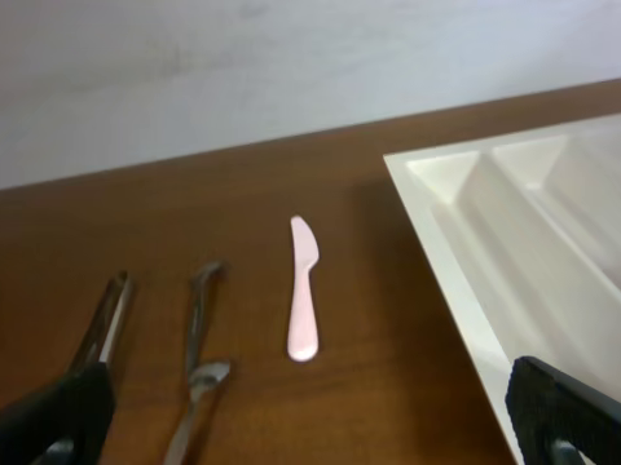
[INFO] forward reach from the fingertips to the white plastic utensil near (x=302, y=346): 16.3 centimeters
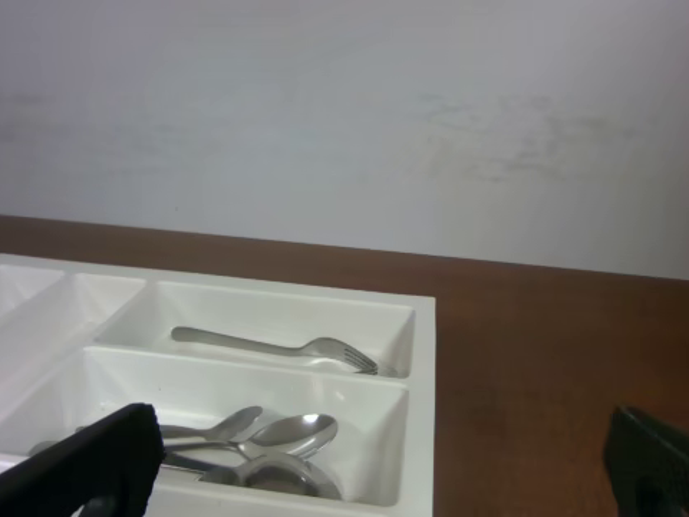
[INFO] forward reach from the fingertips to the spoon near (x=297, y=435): 16.1 centimeters
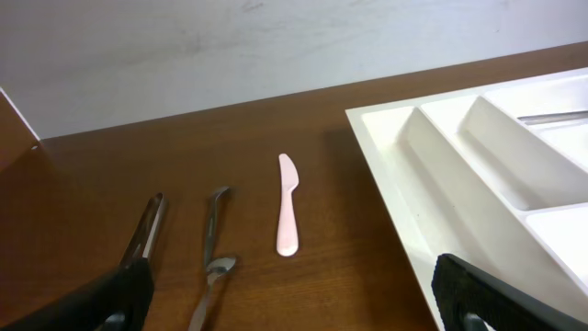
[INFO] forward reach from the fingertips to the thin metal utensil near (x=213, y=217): 21.7 centimeters
